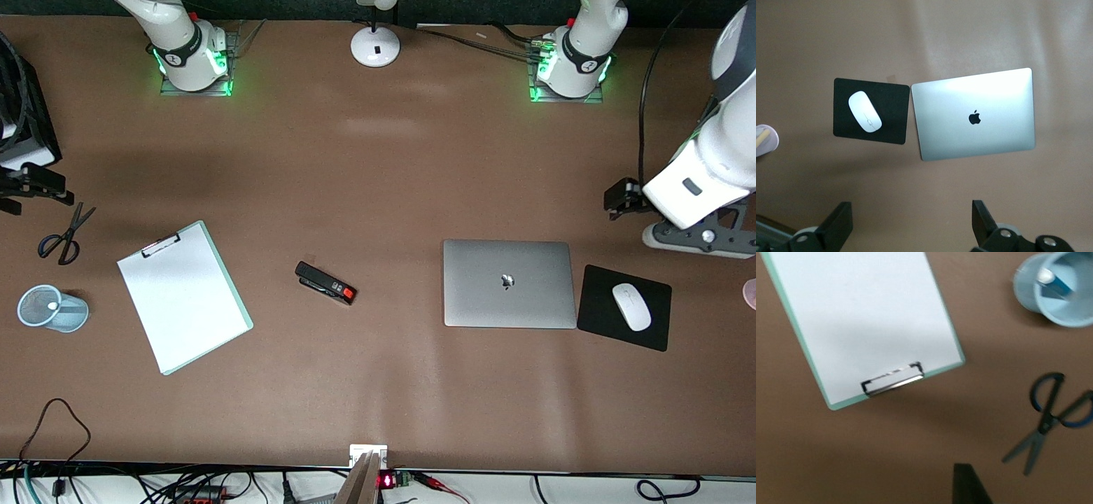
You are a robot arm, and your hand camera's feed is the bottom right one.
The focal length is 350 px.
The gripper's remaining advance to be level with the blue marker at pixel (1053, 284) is 24.1 centimetres.
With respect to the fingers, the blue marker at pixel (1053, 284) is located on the right.
